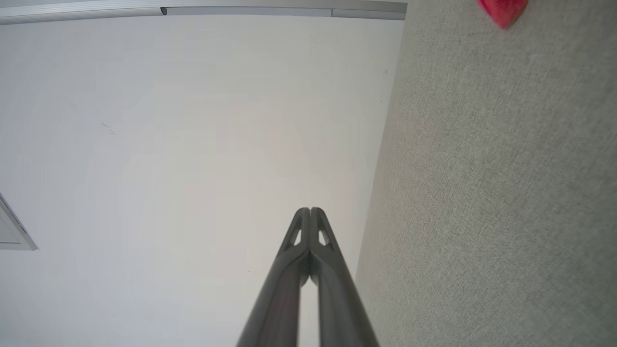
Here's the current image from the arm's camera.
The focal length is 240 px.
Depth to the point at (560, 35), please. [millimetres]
111 millimetres or so.
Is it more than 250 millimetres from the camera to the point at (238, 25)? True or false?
true
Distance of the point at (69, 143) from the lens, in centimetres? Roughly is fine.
Roughly 56 centimetres.
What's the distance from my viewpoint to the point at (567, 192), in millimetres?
It's about 110 millimetres away.
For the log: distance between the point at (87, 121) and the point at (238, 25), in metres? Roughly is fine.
approx 0.42 metres
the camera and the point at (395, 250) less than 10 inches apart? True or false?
false
